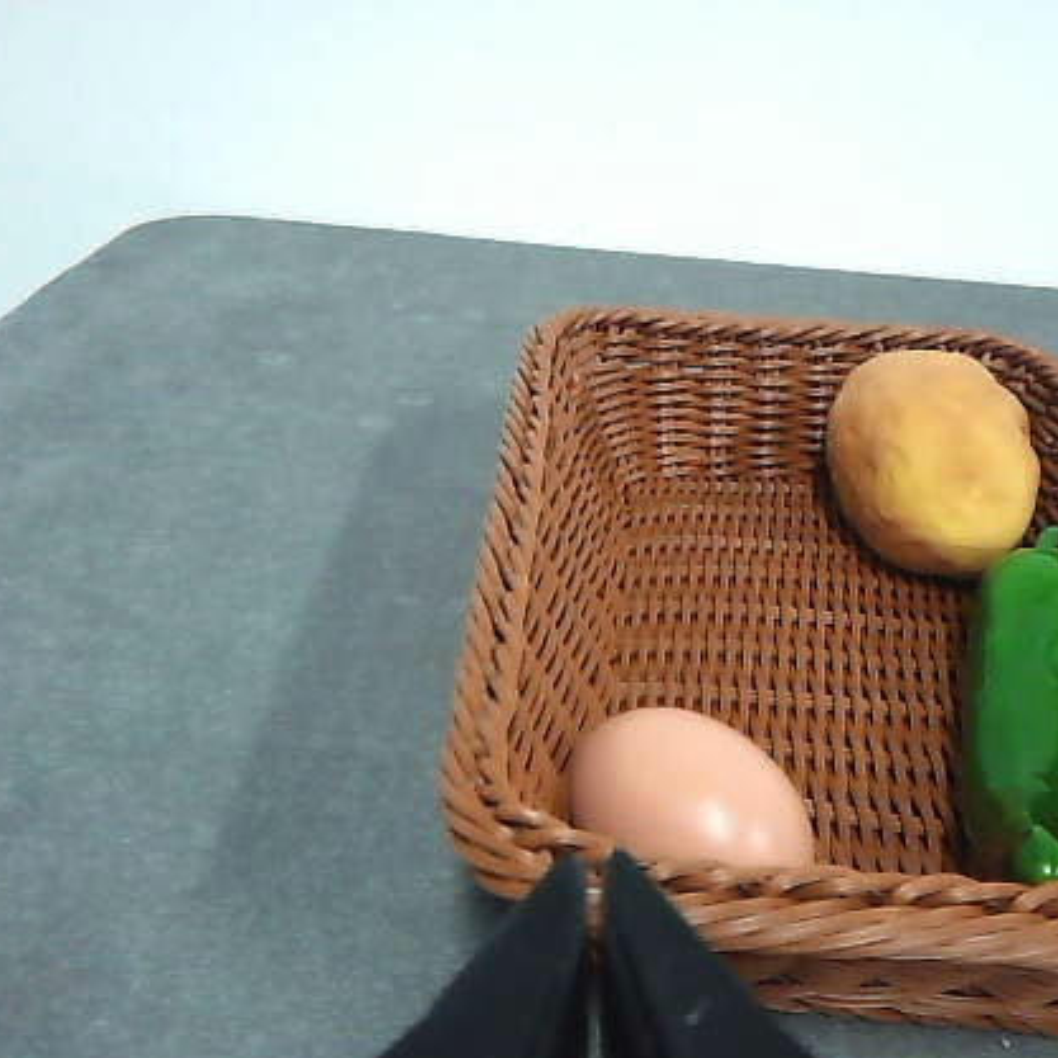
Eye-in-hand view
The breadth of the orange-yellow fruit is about 67mm.
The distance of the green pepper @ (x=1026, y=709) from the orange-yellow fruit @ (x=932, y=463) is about 95mm.
